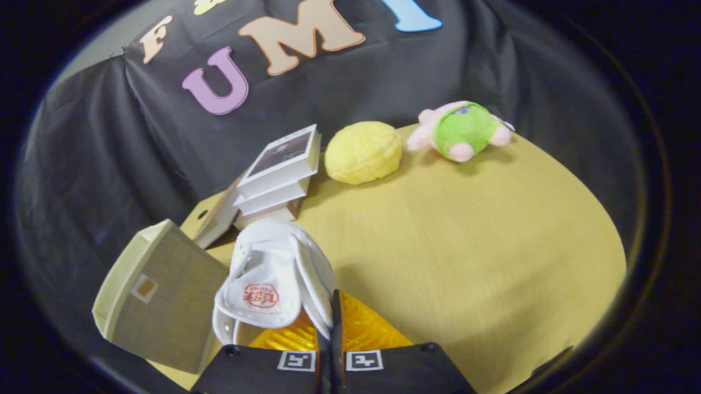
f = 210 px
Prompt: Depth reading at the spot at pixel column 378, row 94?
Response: about 68.8 cm

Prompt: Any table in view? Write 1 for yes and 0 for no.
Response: 1

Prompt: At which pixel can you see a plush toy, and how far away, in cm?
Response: column 461, row 129, 33.0 cm

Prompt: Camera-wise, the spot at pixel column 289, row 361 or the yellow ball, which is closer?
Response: the spot at pixel column 289, row 361

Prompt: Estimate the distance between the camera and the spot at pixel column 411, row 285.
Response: about 22.5 cm

